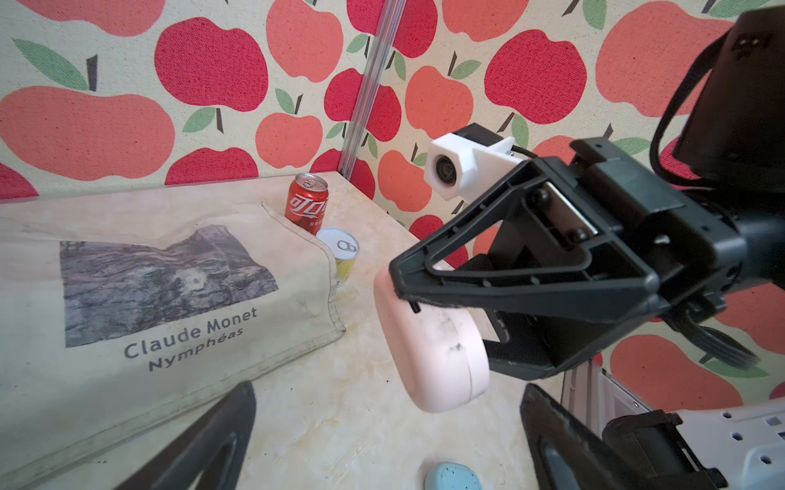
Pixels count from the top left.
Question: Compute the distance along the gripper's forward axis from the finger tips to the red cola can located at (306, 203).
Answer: Still 35.9 centimeters.

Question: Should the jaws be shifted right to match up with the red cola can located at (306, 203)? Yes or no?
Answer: no

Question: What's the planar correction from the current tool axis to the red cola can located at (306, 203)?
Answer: You'd move 13.0 centimeters left and 6.2 centimeters down.

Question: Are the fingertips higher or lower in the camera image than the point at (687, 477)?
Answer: The fingertips are higher in the camera image.

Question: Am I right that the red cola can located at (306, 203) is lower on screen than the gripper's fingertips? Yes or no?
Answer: No.

